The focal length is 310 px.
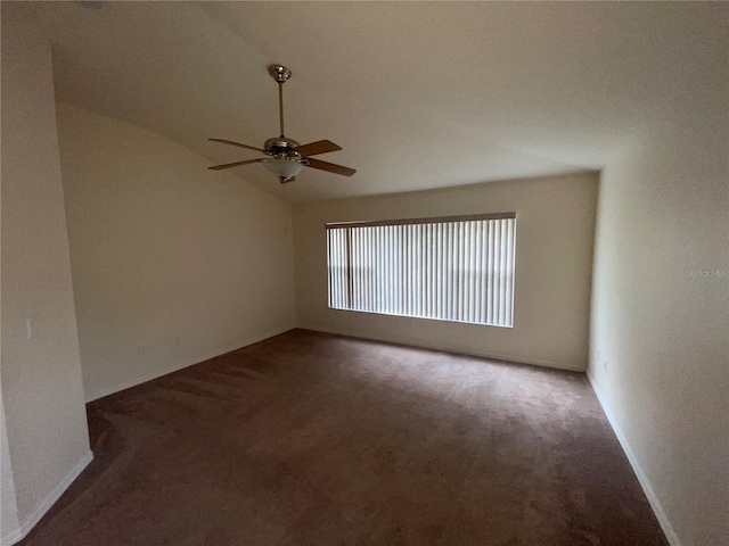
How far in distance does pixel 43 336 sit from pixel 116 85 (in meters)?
2.19

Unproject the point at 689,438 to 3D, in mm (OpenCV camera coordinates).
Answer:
(1546, 788, 1463)

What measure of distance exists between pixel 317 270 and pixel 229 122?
9.85 ft

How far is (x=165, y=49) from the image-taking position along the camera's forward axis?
2250 millimetres

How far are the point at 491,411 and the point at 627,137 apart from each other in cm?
250

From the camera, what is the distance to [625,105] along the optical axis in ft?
5.99

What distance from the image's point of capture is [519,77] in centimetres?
172

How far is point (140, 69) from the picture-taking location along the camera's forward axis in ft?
8.15

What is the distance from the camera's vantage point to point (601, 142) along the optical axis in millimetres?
2502

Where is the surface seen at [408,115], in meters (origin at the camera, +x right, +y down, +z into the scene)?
(0.37, -1.34, 2.62)

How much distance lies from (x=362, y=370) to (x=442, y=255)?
6.55ft

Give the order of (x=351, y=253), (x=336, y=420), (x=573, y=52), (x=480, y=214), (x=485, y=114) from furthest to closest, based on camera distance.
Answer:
(x=351, y=253) → (x=480, y=214) → (x=336, y=420) → (x=485, y=114) → (x=573, y=52)

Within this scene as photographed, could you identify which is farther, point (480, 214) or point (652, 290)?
point (480, 214)

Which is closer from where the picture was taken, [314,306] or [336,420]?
[336,420]

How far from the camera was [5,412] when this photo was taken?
62.9 inches

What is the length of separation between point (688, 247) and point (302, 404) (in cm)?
305

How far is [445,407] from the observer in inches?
116

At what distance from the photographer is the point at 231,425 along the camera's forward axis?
106 inches

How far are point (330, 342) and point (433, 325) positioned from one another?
168 centimetres

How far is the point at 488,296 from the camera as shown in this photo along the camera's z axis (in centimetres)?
422

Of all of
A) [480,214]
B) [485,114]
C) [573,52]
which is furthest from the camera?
[480,214]

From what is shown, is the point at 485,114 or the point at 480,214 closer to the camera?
the point at 485,114

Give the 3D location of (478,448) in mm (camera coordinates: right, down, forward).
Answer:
(872, 1340, 2344)
